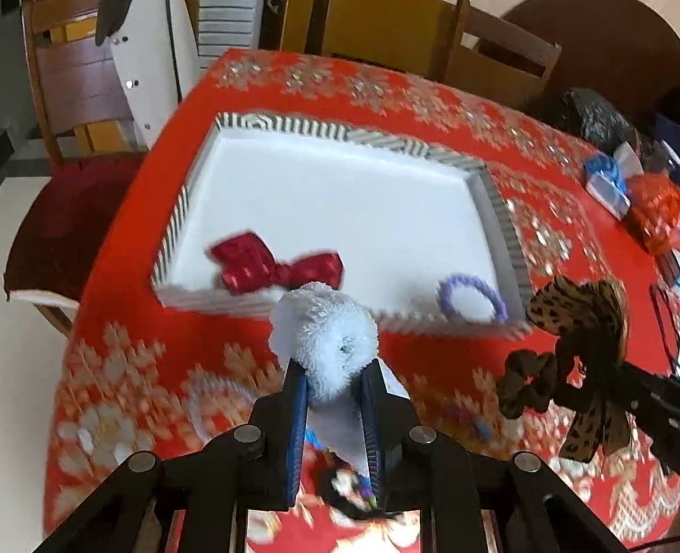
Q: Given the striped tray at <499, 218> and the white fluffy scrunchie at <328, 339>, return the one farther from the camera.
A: The striped tray
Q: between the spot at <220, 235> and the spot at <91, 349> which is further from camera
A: The spot at <220, 235>
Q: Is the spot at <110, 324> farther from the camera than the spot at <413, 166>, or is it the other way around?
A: The spot at <413, 166>
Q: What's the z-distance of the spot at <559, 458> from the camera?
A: About 251 millimeters
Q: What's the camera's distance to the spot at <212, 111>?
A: About 405 millimeters
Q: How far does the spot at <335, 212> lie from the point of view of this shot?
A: About 341 millimeters
